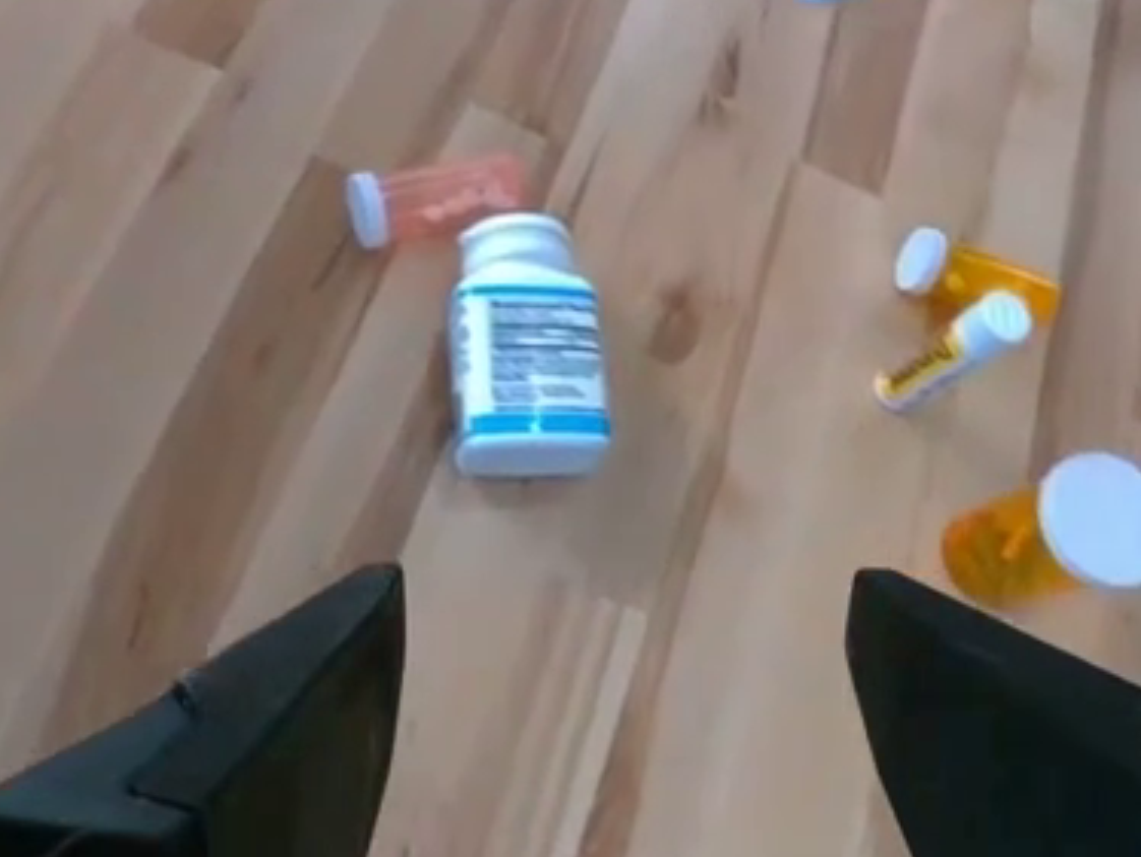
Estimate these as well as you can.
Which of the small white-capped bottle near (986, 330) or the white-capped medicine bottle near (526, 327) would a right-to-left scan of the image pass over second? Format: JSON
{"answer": "the white-capped medicine bottle"}
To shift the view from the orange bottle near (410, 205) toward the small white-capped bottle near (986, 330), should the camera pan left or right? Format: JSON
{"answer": "right"}
